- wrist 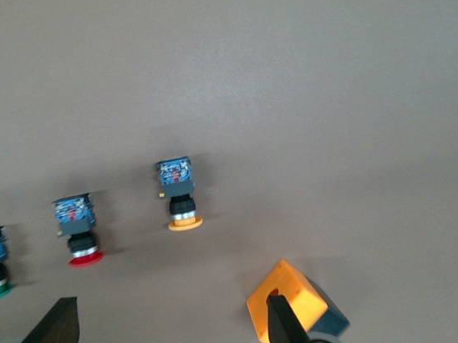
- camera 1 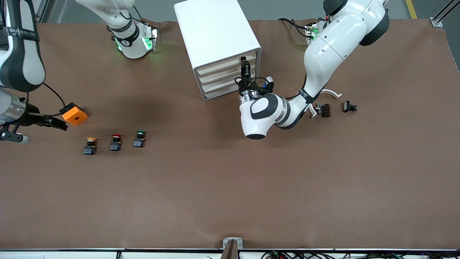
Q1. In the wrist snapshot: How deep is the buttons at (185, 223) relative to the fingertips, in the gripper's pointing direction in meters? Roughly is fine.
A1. 0.20m

